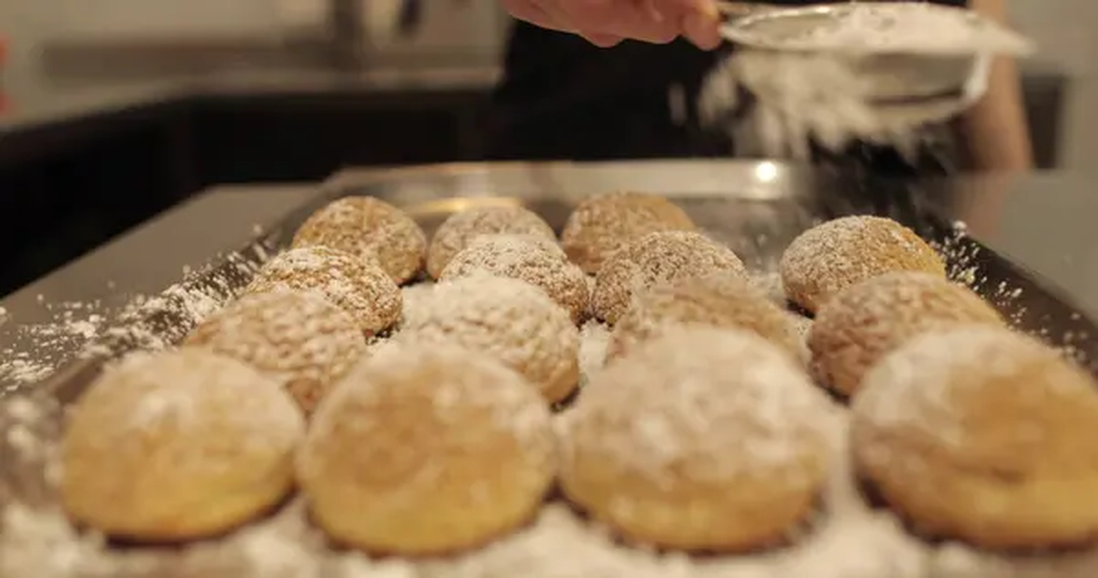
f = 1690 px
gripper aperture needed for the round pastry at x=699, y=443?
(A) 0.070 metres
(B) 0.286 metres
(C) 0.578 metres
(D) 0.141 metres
(A) 0.070 metres

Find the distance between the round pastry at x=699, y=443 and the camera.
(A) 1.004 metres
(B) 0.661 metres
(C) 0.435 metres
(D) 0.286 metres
(C) 0.435 metres

